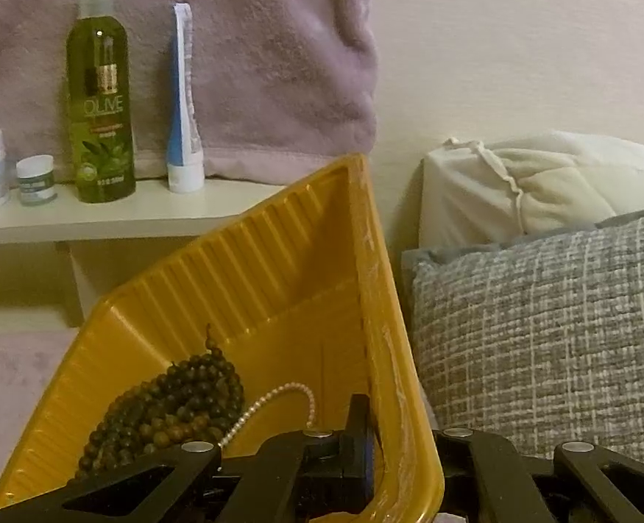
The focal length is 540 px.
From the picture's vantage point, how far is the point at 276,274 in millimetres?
345

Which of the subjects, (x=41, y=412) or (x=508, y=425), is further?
(x=508, y=425)

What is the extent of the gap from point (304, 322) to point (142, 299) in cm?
11.3

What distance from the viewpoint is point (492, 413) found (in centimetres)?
27.7

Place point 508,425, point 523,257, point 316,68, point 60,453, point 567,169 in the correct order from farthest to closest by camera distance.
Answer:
point 316,68
point 567,169
point 523,257
point 508,425
point 60,453

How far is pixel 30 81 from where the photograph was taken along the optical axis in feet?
1.24

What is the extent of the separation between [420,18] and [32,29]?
31.7 cm

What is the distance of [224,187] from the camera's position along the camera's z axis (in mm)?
412

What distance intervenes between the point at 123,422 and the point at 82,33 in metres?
0.26

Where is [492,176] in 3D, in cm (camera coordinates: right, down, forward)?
(12.6, -6.4, 39.4)

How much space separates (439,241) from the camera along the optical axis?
45.4 cm

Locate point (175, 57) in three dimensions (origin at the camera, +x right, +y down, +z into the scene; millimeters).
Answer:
(-104, -141, 356)

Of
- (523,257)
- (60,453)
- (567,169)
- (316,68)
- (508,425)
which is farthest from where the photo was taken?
(316,68)

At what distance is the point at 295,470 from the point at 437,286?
28.8cm

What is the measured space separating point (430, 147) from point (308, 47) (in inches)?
5.97

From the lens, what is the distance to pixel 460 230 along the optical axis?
426 mm

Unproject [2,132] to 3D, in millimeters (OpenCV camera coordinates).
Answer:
(-265, -106, 389)

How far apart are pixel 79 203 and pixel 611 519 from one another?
0.40m

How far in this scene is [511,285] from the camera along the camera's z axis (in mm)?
311

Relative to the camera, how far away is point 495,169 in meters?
0.39

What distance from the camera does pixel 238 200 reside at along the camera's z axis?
0.39 meters

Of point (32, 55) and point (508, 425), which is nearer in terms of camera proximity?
point (508, 425)

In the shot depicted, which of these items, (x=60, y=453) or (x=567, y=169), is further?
(x=567, y=169)
